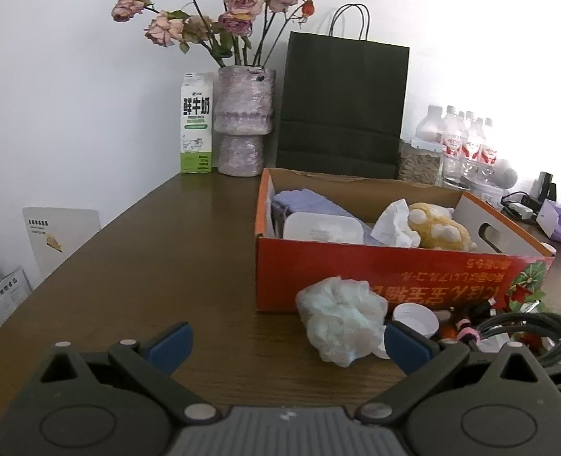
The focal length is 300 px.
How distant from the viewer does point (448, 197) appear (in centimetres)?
43.8

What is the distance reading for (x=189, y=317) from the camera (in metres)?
0.240

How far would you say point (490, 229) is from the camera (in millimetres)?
357

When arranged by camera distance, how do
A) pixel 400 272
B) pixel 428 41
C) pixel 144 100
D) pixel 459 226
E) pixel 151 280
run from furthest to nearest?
1. pixel 144 100
2. pixel 428 41
3. pixel 459 226
4. pixel 151 280
5. pixel 400 272

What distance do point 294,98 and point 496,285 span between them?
49.8 centimetres

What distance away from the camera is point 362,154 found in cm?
60.1

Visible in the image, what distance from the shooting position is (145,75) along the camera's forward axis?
67.0 centimetres

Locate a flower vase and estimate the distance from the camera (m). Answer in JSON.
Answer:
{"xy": [243, 121], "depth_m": 0.590}

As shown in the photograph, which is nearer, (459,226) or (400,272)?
(400,272)

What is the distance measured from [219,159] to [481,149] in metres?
0.651

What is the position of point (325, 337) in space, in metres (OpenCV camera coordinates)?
(0.029, 0.071, 0.185)

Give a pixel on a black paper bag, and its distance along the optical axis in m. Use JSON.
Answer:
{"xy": [344, 101], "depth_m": 0.567}

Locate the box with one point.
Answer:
(372, 274)

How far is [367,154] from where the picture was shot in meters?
0.600

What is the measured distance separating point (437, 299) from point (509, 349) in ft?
0.615

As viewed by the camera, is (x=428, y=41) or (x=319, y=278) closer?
(x=319, y=278)

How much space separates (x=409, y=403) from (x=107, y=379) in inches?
3.51

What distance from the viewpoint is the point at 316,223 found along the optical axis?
0.787 ft

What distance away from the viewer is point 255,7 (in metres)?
0.436

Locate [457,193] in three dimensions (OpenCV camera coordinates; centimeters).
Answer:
(29.1, -6.2, 43.5)

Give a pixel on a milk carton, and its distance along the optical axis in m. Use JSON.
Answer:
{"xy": [197, 123], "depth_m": 0.622}
